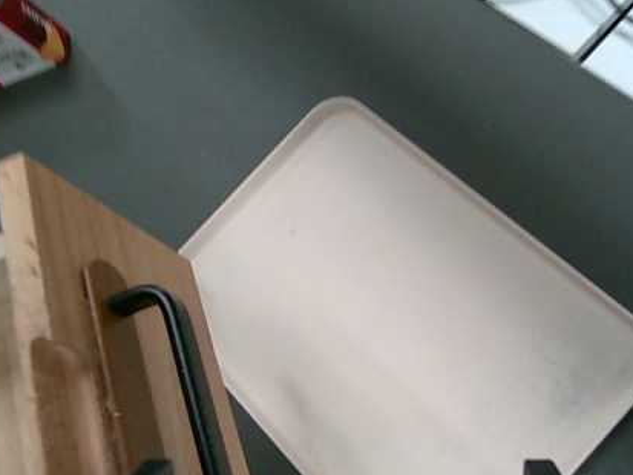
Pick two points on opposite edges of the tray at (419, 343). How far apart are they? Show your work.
Actual size ≈ 27.0 cm
Edges: (289, 460), (506, 216)
Size in pixels = √((506 − 289)² + (460 − 216)²) = 327 px
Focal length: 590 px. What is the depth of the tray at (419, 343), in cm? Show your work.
Depth = focal length × actual size / size in pixels = 590 × 27.0 / 327 = 48.7 cm
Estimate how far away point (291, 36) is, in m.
0.593
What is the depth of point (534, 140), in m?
0.506
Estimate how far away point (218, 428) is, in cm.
20.4
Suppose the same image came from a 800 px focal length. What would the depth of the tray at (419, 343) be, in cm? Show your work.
Depth = focal length × actual size / size in pixels = 800 × 27.0 / 327 = 66.1 cm
